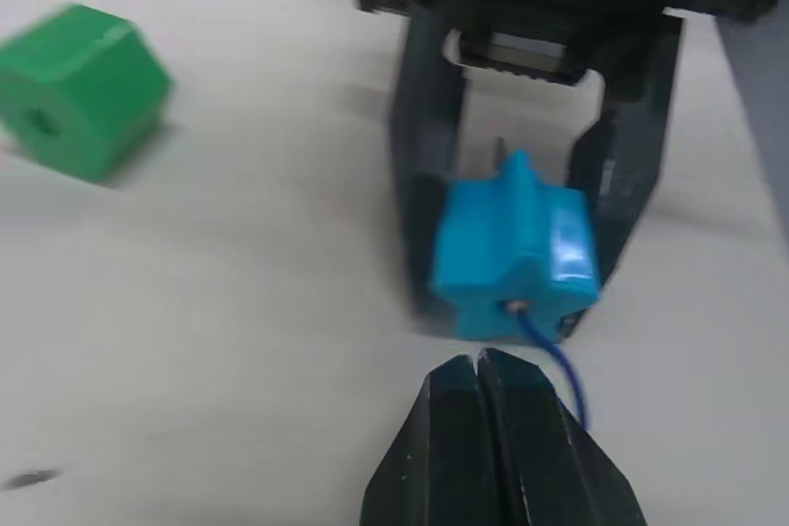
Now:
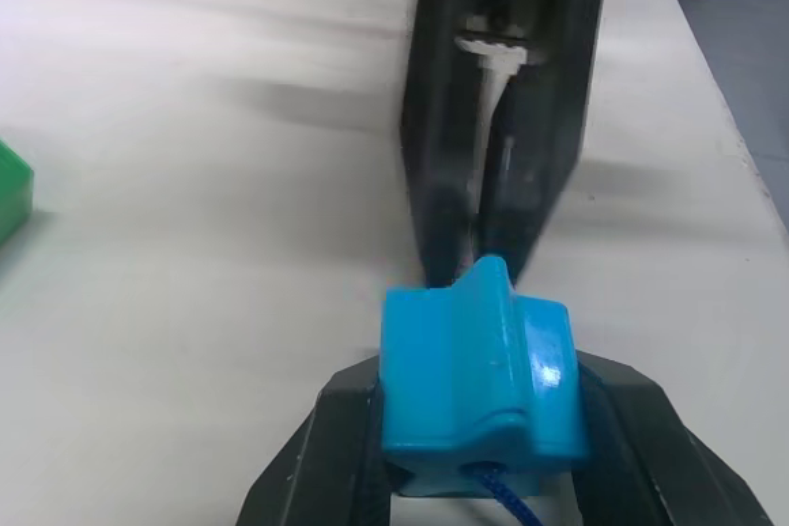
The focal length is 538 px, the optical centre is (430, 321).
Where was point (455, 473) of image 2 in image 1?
on the gripper
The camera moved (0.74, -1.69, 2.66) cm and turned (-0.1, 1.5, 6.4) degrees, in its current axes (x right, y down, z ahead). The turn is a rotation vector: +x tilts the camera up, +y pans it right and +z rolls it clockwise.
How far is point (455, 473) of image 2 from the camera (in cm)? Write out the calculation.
Match in image 1: it moves with the camera, so can't triangulate
Estimated depth: about 8.2 cm
